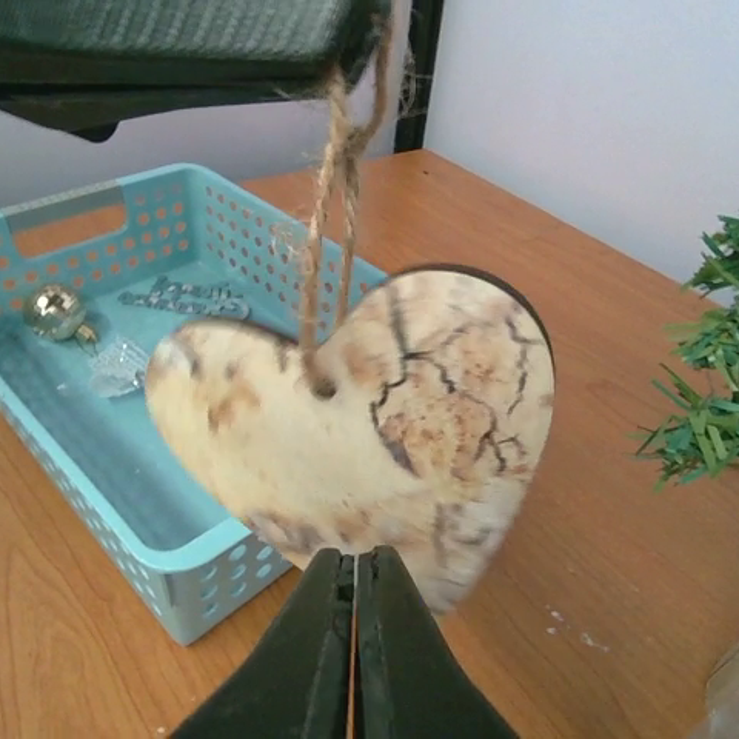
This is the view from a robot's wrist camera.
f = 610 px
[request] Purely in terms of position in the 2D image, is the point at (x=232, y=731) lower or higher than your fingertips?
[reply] lower
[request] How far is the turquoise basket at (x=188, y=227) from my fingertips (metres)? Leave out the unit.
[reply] 0.429
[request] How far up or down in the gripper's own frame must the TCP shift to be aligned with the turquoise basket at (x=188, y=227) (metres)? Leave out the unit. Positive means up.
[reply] -0.050
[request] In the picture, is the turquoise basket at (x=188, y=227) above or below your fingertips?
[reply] above
